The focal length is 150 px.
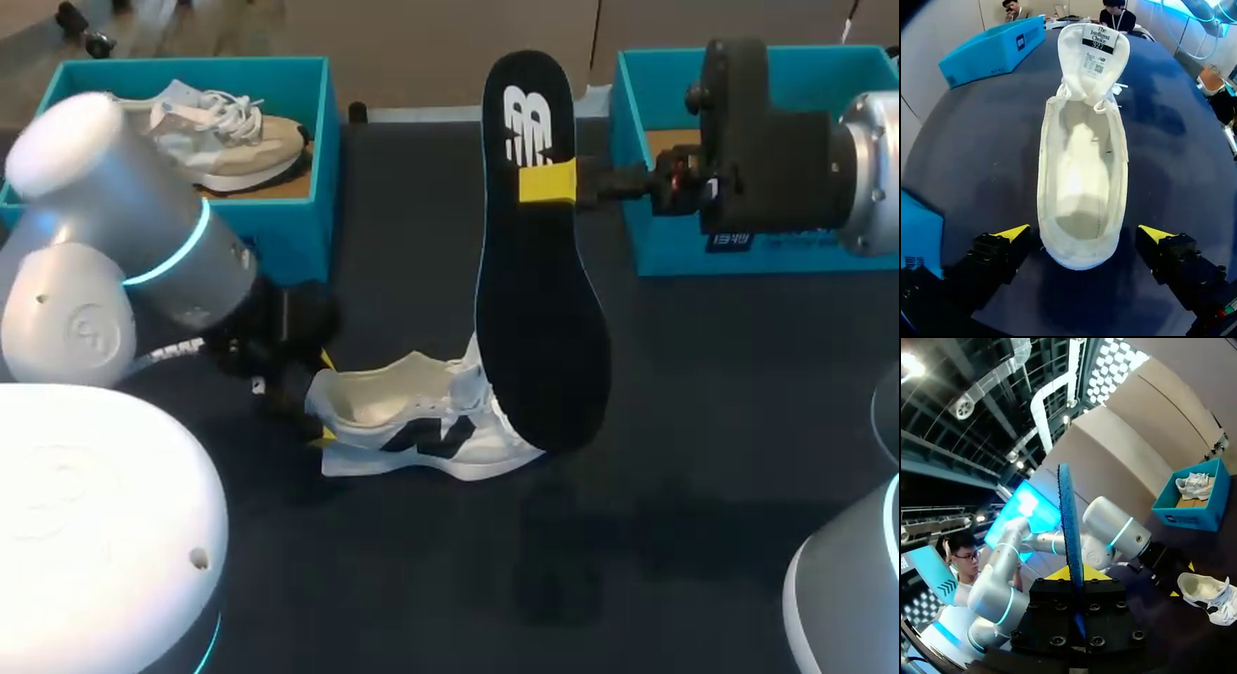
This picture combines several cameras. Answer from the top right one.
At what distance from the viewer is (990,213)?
7.53 inches

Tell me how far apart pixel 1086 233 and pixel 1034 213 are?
74 millimetres

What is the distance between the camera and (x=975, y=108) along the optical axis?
0.293m

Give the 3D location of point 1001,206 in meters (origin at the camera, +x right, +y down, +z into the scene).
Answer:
(-0.099, 0.054, 0.195)

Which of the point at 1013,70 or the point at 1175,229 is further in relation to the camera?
the point at 1013,70

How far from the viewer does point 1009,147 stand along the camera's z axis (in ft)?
0.773

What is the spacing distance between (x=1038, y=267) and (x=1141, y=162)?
215 mm

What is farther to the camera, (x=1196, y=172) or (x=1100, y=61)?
(x=1196, y=172)

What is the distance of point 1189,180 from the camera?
194 mm

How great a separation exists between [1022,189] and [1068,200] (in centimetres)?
6.9

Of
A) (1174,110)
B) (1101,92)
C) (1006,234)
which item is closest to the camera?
(1006,234)

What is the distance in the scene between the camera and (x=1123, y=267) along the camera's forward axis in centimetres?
15.2

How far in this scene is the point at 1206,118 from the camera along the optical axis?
259 millimetres

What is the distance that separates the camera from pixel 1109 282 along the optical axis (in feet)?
0.475

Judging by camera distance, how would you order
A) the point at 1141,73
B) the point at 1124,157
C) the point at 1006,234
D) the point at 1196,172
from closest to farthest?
the point at 1006,234 < the point at 1124,157 < the point at 1196,172 < the point at 1141,73

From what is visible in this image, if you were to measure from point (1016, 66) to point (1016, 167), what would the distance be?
36.1 cm

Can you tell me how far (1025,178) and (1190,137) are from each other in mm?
330

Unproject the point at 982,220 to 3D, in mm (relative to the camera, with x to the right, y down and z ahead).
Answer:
(-133, 77, 187)

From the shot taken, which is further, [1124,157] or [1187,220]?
[1187,220]

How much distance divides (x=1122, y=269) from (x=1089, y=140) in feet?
0.604

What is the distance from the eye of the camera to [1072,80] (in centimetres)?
13.9

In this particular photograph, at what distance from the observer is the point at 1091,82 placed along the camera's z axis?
14.1 cm

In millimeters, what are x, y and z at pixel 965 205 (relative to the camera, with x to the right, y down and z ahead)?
(-175, 60, 197)
